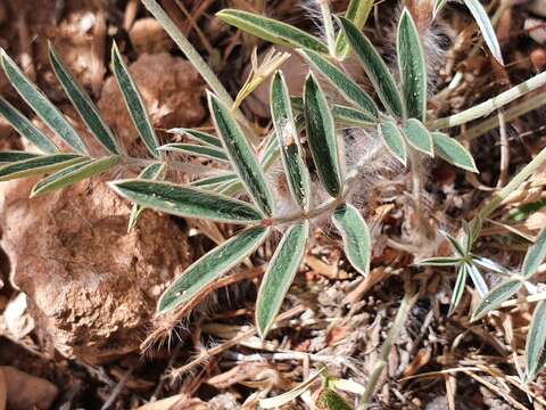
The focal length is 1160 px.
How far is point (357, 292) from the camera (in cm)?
17.4
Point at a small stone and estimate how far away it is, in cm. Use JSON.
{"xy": [149, 37], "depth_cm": 19.0}
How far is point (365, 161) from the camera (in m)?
0.15
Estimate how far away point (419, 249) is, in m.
0.17
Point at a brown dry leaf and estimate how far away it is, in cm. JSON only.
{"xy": [322, 268], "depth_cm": 17.7}
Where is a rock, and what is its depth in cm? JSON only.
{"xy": [158, 97], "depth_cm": 18.2}
